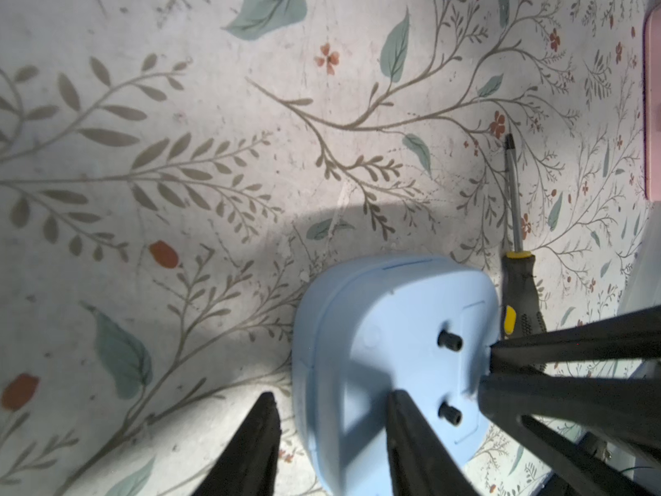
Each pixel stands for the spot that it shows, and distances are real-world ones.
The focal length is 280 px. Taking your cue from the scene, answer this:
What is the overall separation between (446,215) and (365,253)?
2.34 inches

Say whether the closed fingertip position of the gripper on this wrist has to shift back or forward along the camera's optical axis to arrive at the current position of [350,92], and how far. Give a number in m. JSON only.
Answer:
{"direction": "forward", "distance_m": 0.022}

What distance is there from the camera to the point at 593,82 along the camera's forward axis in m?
0.237

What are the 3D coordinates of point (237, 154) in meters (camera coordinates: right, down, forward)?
(-0.032, -0.030, 0.096)

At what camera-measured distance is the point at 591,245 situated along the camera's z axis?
0.275 m

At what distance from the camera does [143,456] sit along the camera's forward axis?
0.297 ft

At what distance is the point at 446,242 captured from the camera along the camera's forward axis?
0.160m

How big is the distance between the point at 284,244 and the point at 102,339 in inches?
2.45

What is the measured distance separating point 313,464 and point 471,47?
20.2 centimetres

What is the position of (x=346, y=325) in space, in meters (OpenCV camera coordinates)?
(0.005, 0.023, 0.090)

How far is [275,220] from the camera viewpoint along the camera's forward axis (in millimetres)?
105

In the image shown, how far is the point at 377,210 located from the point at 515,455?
0.253m

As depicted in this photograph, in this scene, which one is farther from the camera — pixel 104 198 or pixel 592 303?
pixel 592 303

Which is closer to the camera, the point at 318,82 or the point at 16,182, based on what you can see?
the point at 16,182

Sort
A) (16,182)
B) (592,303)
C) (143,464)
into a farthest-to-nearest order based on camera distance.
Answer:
1. (592,303)
2. (143,464)
3. (16,182)

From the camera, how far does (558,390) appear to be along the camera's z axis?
9.1 cm

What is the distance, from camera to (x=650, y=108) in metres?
0.302

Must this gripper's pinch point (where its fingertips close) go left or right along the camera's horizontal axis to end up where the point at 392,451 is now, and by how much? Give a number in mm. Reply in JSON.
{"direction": "right", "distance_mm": 20}

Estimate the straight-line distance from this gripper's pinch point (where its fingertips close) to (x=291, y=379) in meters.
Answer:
0.027

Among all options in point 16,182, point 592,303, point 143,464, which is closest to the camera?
point 16,182

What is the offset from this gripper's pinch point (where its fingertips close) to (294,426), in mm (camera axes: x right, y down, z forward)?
(-15, 22, 25)

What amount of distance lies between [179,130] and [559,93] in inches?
10.35

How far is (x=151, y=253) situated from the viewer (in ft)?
0.281

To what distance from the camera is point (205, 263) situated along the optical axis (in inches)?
3.71

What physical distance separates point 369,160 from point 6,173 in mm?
115

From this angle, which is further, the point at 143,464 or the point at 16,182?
the point at 143,464

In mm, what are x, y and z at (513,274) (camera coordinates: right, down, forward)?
(122, 17, 187)
